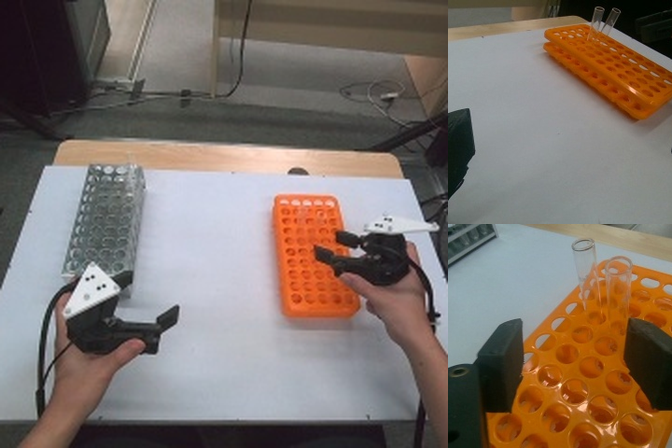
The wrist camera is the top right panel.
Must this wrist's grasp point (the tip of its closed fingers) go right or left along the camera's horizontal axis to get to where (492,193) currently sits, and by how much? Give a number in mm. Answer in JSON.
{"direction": "left", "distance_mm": 70}

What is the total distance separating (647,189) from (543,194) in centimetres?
12.1

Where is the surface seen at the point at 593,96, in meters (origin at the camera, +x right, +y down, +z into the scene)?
(0.055, -0.026, 0.344)

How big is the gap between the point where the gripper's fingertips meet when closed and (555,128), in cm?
16.1

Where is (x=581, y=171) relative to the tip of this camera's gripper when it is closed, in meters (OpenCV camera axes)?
(0.020, 0.061, 0.120)

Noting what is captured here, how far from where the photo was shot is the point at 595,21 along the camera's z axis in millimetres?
331

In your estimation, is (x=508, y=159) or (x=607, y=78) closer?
(x=508, y=159)

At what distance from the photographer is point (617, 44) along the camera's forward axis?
40.4 centimetres

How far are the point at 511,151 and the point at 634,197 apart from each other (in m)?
0.15

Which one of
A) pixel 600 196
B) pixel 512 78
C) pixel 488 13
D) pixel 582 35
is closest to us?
pixel 600 196

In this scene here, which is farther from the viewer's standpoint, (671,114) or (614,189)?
(671,114)

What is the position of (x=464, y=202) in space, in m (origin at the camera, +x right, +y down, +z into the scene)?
(-0.088, 0.083, 0.181)

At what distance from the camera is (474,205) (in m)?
0.18

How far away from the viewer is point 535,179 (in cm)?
21.3

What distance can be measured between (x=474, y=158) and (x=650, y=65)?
32.9 centimetres

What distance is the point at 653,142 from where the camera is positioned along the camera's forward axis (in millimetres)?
296

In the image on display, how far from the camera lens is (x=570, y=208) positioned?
0.20m

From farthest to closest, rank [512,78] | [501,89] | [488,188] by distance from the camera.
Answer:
1. [512,78]
2. [501,89]
3. [488,188]

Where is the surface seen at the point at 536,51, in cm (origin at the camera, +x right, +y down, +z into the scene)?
(-4.9, -12.4, 41.6)

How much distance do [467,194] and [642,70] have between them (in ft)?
1.02

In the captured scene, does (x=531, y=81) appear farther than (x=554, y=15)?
No

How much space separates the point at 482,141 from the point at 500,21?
222.6 centimetres

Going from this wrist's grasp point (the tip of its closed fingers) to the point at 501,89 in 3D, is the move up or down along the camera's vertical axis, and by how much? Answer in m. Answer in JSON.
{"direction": "up", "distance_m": 0.043}

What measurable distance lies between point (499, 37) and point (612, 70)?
252 mm

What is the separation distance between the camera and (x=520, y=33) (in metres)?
0.47

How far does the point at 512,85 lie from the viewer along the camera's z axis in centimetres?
32.0

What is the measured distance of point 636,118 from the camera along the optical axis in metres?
0.31
